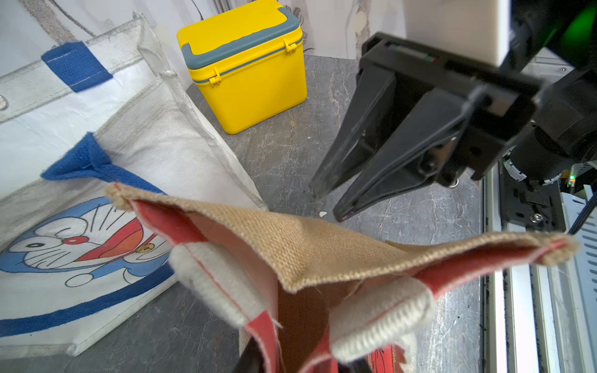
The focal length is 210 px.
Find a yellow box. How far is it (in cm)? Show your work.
Pixel: (241, 48)
Opposite edges: (197, 85), (302, 45)
Size in the image = √((302 - 197)² + (85 - 45)²) = 112 px
Physical size ≈ 19.0 cm
Depth = focal length · physical size / size in the image = 210 · 19.0 / 112 = 35.6 cm
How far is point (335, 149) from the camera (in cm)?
11.5
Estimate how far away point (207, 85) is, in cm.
34.2
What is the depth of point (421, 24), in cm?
10.4
